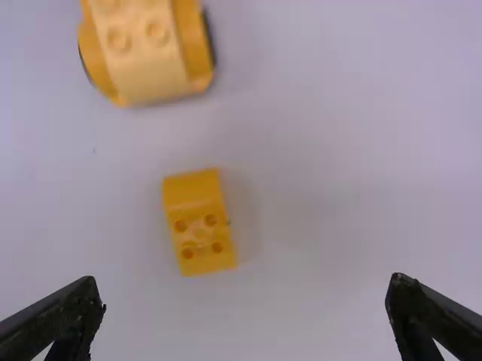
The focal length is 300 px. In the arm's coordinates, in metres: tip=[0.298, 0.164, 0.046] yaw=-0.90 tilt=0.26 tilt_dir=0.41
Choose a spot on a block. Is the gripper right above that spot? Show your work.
Block: pixel (200, 221)
Spot straight below the gripper: (234, 214)
Error right in the image ≈ -0.018 m
Error up in the image ≈ 0.004 m
Image right, in the arm's axes = (cos(yaw), sin(yaw)) = (cos(-0.90), sin(-0.90)) = (0.622, -0.783)
Image up, in the arm's axes = (-sin(yaw), cos(yaw)) = (0.783, 0.622)
Move = error right × image right + error up × image up = -0.018 × (0.622, -0.783) + 0.004 × (0.783, 0.622) = (-0.008, 0.017) m
Goal = tip + move = (0.298, 0.164) + (-0.008, 0.017) = (0.290, 0.181) m
Distance to move = √((-0.008)² + 0.017²) = 0.019 m
Lined up (within 0.02 m)? 0.019 < 0.02, so yes
